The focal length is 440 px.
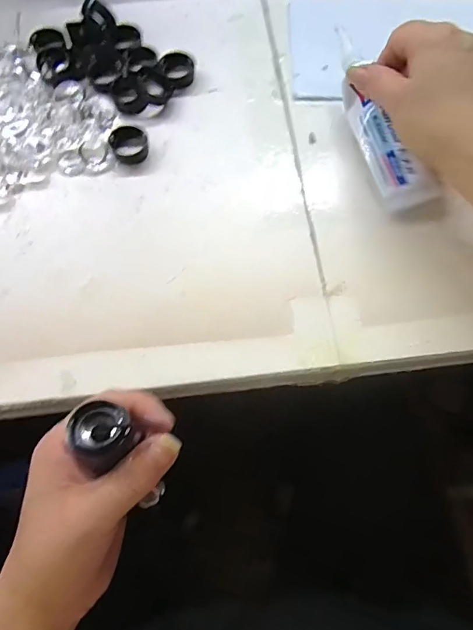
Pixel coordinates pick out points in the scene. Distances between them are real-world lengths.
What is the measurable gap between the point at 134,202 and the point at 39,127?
9.2 centimetres

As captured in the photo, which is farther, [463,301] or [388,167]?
[388,167]

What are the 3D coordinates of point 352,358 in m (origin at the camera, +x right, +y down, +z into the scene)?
(0.071, 0.027, 0.271)

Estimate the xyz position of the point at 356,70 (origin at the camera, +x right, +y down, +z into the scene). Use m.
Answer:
(0.083, -0.170, 0.308)

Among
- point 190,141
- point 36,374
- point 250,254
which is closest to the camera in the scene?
point 36,374

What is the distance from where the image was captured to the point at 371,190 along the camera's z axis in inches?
12.08

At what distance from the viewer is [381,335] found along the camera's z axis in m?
0.277

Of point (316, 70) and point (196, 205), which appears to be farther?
point (316, 70)

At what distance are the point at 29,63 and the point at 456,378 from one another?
2.804 feet

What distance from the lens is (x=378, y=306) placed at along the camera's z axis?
11.16 inches

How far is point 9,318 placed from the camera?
28.2cm

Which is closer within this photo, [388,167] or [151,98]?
[388,167]

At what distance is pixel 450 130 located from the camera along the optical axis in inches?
9.65

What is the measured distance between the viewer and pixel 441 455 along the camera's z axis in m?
0.875

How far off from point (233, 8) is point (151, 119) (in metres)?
0.146

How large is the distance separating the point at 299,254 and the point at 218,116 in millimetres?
133

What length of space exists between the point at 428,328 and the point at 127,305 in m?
0.191

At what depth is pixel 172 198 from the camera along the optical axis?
313 mm

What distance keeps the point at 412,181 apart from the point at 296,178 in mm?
79

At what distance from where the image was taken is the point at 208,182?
1.047 ft

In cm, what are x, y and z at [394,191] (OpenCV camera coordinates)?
(10.7, -8.4, 30.1)

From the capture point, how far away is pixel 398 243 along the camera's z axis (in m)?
0.291

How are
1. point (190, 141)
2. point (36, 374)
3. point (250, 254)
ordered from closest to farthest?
point (36, 374) → point (250, 254) → point (190, 141)
